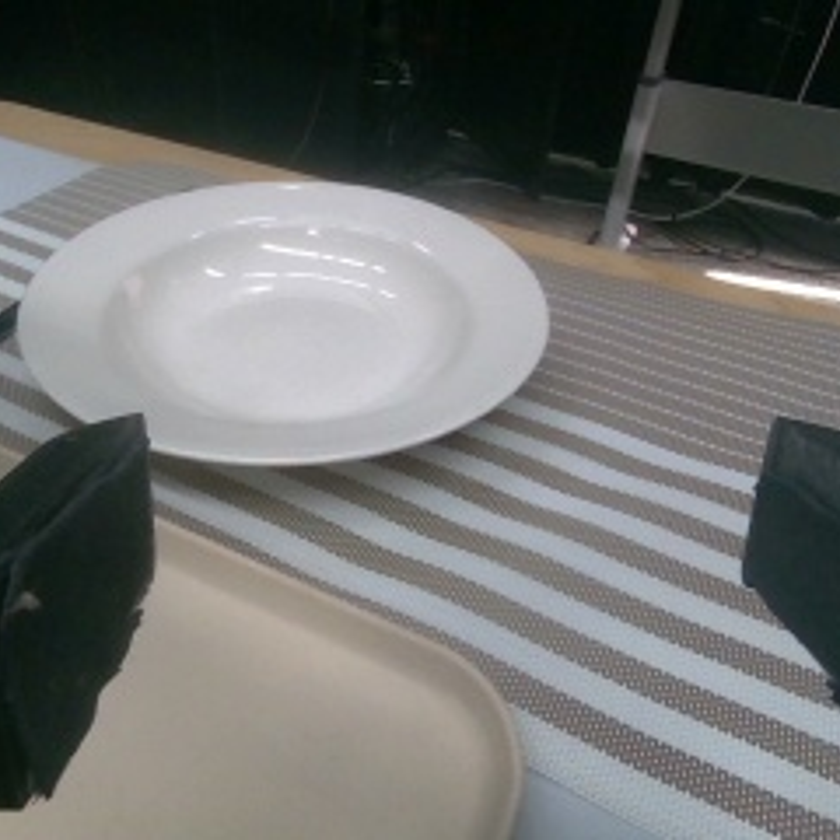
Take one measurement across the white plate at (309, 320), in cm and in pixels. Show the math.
Real size: about 20.6 cm
Edges: (19, 323), (547, 323)
Size in the image = 547 - 19 = 528 px
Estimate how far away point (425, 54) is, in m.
1.897
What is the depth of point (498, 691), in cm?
21.7
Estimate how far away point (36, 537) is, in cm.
6.6
